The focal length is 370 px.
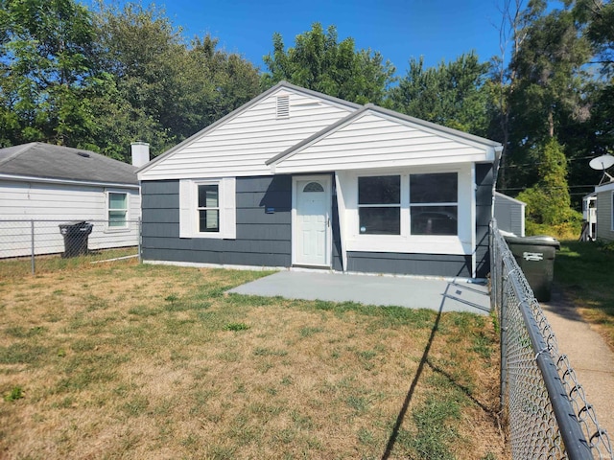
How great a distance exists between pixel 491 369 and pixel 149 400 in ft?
10.2

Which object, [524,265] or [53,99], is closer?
[524,265]

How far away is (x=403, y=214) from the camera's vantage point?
767 centimetres

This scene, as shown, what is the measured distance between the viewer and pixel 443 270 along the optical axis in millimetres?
7355

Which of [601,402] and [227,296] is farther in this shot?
[227,296]

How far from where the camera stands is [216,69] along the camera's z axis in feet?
106

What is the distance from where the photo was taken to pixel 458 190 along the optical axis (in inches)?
285

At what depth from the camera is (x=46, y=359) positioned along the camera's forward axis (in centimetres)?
379

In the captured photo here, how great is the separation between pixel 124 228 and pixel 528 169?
2547cm

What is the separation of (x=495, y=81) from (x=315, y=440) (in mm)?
31273

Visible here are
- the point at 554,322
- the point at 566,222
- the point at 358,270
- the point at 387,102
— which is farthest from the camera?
the point at 387,102

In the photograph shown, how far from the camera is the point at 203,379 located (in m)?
3.38

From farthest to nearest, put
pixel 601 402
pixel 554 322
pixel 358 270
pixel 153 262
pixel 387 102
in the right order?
pixel 387 102, pixel 153 262, pixel 358 270, pixel 554 322, pixel 601 402

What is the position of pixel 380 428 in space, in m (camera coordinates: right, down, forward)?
(0.52, 1.41, 2.63)

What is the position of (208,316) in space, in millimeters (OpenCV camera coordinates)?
(-1394, 1231, 5242)

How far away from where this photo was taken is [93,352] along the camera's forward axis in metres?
4.02

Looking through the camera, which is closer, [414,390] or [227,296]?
[414,390]

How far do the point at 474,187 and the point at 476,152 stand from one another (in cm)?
71

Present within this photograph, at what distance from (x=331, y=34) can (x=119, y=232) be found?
22359mm

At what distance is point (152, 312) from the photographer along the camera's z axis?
18.0ft

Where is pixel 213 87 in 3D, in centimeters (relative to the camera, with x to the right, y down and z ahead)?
(-737, -1123, 2914)

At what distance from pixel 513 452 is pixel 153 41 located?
29601 mm

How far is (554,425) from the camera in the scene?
139 centimetres
